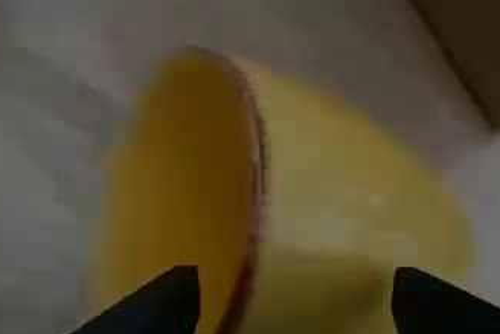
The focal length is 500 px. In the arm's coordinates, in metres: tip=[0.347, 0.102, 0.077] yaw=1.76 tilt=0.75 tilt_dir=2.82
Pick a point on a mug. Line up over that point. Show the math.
Mug: pixel (323, 244)
Where the gripper would land: (295, 285)
Error right in the image: about -0.001 m
Error up in the image: about 0.007 m
Image right, in the arm's axes = (cos(yaw), sin(yaw)) = (cos(1.76), sin(1.76)) = (-0.188, 0.982)
Image up, in the arm's axes = (-sin(yaw), cos(yaw)) = (-0.982, -0.188)
Move = error right * image right + error up * image up = -0.001 * (-0.188, 0.982) + 0.007 * (-0.982, -0.188) = (-0.007, -0.002) m
New position = tip + move = (0.347, 0.102) + (-0.007, -0.002) = (0.340, 0.100) m
Length of the move = sqrt((-0.007)^2 + (-0.002)^2) = 0.007 m
Already lined up (within 0.02 m)? 0.007 < 0.02, so yes
